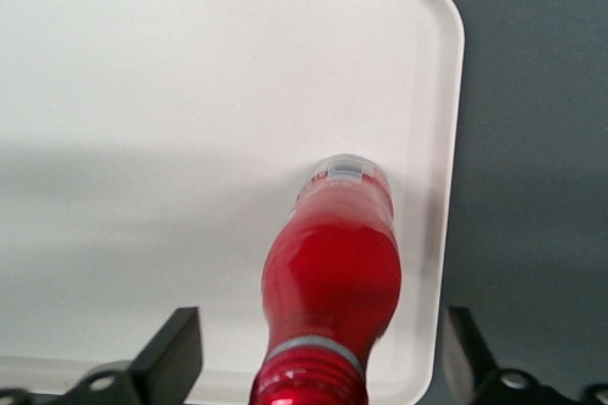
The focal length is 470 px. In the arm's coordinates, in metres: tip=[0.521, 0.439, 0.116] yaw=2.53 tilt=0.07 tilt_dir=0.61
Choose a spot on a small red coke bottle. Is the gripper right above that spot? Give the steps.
Small red coke bottle: at (330, 271)
Where the gripper would land: (336, 205)
Gap right in the picture ≈ 0.006 m
Gap up in the picture ≈ 0.025 m (measured parallel to the ground, though from here the point appears below the landing spot)
Picture right, in the arm's axes = (cos(yaw), sin(yaw)) = (cos(2.53), sin(2.53)) = (-0.819, 0.574)
Picture up, in the arm's axes = (-sin(yaw), cos(yaw)) = (-0.574, -0.819)
Move = gap right × picture right + gap up × picture up = 0.006 × (-0.819, 0.574) + 0.025 × (-0.574, -0.819) = (-0.019, -0.017) m
Target = tip + move = (0.521, 0.439) + (-0.019, -0.017) = (0.502, 0.422) m
Distance to move = √((-0.019)² + (-0.017)²) = 0.025 m
Lined up (within 0.02 m)? 0.025 ≥ 0.02, so no
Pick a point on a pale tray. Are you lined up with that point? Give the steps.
Pale tray: at (132, 110)
Where the gripper would land: (336, 205)
Gap right in the picture ≈ -0.119 m
Gap up in the picture ≈ 0.060 m
Picture right, in the arm's axes = (cos(yaw), sin(yaw)) = (cos(2.53), sin(2.53)) = (-0.819, 0.574)
Picture up, in the arm's axes = (-sin(yaw), cos(yaw)) = (-0.574, -0.819)
Move = gap right × picture right + gap up × picture up = -0.119 × (-0.819, 0.574) + 0.060 × (-0.574, -0.819) = (0.063, -0.117) m
Target = tip + move = (0.521, 0.439) + (0.063, -0.117) = (0.584, 0.322) m
Distance to move = √(0.063² + (-0.117)²) = 0.133 m
Lined up (within 0.02 m)? 0.133 ≥ 0.02, so no
